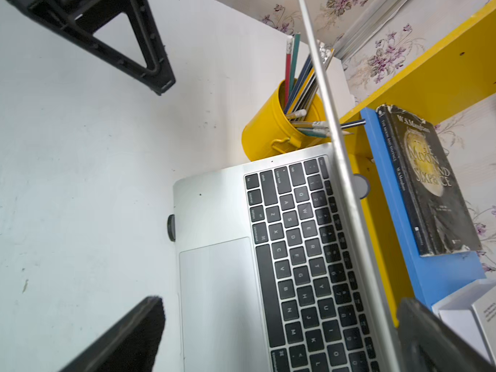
the worn black book near (434, 201) left or right of hand: right
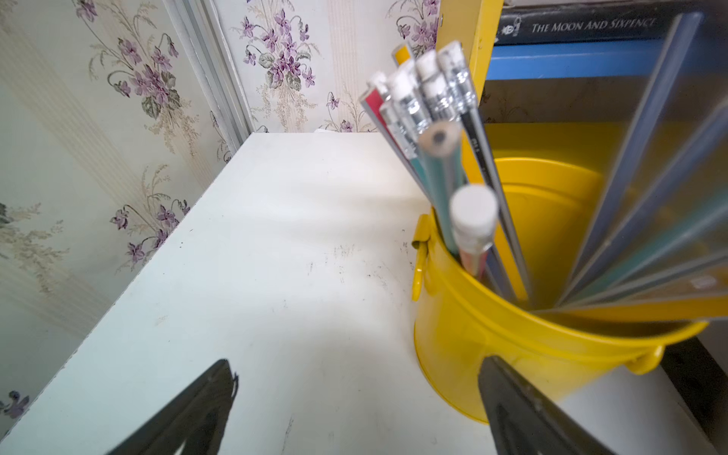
the worn black book left or right of hand: right
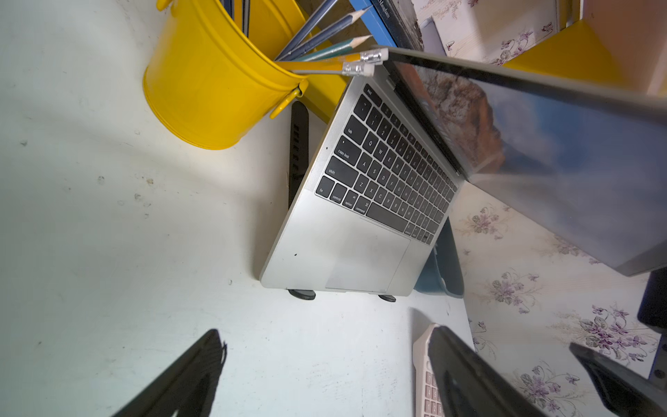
the laptop lid left or right of hand: right
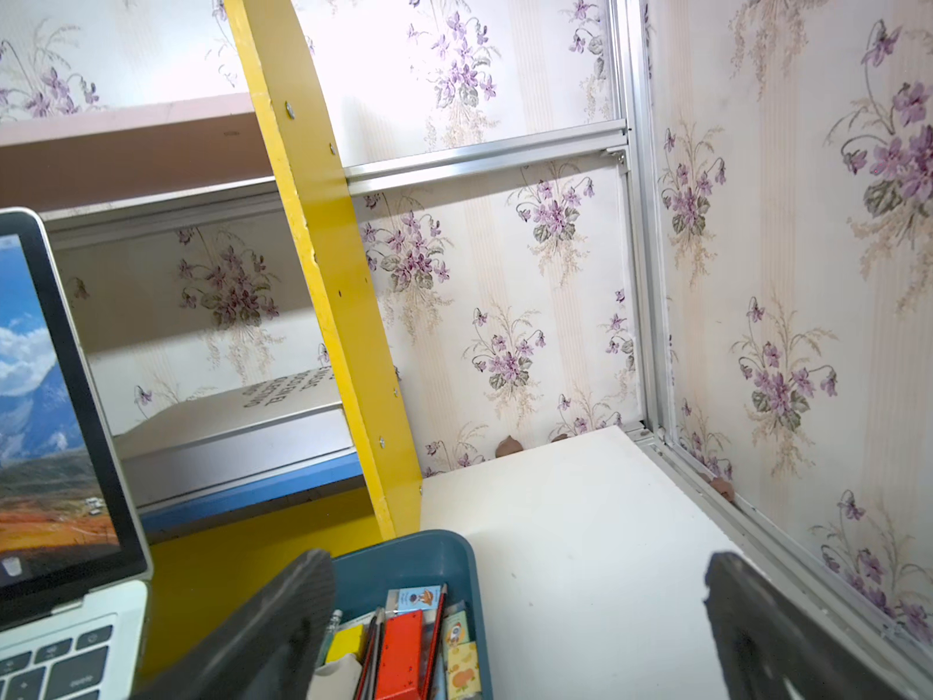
the laptop lid near (46, 538) left or right of hand: left
